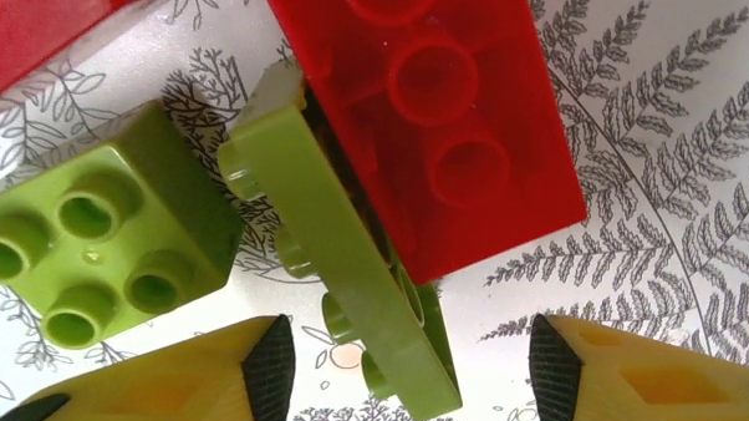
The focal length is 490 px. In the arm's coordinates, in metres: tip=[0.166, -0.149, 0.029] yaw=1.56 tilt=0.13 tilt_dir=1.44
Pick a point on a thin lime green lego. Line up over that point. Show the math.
Thin lime green lego: at (342, 259)
Spot straight below the gripper: (411, 337)
Error right in the image ~ -0.011 m
Error up in the image ~ 0.029 m
Image right, in the arm's axes = (cos(yaw), sin(yaw)) = (cos(1.56), sin(1.56)) = (0.011, 1.000)
Image up, in the arm's axes = (-sin(yaw), cos(yaw)) = (-1.000, 0.011)
Move = error right * image right + error up * image up = -0.011 * (0.011, 1.000) + 0.029 * (-1.000, 0.011) = (-0.029, -0.011) m
Goal = tip + move = (0.166, -0.149) + (-0.029, -0.011) = (0.137, -0.160) m
Length of the move = sqrt((-0.029)**2 + (-0.011)**2) = 0.031 m
Already lined up (within 0.02 m)? 0.031 >= 0.02, so no
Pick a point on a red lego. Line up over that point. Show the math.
Red lego: at (411, 47)
Spot straight below the gripper: (411, 337)
Error right in the image ~ 0.000 m
Error up in the image ~ 0.057 m
Image right, in the arm's axes = (cos(yaw), sin(yaw)) = (cos(1.56), sin(1.56)) = (0.011, 1.000)
Image up, in the arm's axes = (-sin(yaw), cos(yaw)) = (-1.000, 0.011)
Move = error right * image right + error up * image up = 0.000 * (0.011, 1.000) + 0.057 * (-1.000, 0.011) = (-0.057, 0.001) m
Goal = tip + move = (0.166, -0.149) + (-0.057, 0.001) = (0.109, -0.148) m
Length of the move = sqrt((-0.057)**2 + 0.001**2) = 0.057 m
Already lined up (within 0.02 m)? 0.057 >= 0.02, so no
